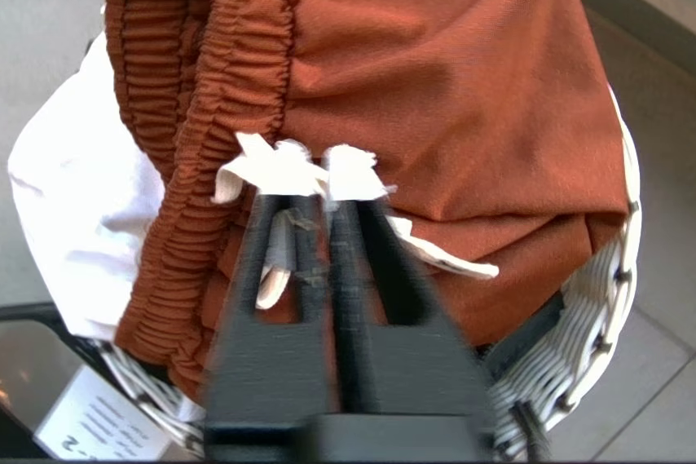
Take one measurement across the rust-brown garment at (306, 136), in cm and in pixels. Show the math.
Actual size ≈ 21.3 cm
Opposite edges: (137, 142), (617, 126)
Size in the image = √((617 − 137)² + (142 − 126)²) = 480 px
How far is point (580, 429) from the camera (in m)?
0.618
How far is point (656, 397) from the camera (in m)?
0.598
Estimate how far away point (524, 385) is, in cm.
31.5
